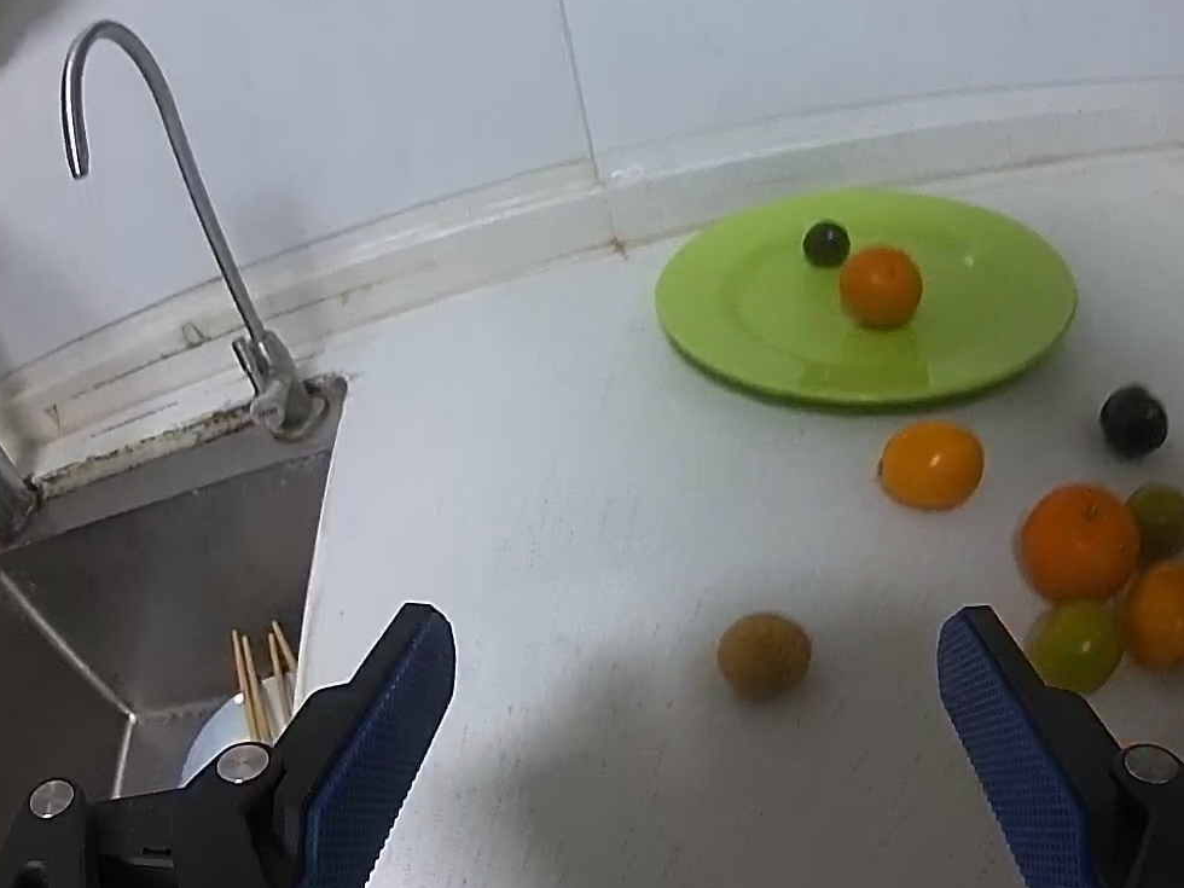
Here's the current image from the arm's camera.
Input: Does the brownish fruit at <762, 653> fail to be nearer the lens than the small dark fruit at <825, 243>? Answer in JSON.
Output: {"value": "no"}
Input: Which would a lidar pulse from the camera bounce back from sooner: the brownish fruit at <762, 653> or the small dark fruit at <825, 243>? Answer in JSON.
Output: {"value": "the brownish fruit"}
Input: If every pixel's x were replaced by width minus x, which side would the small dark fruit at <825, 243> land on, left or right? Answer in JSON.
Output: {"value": "left"}
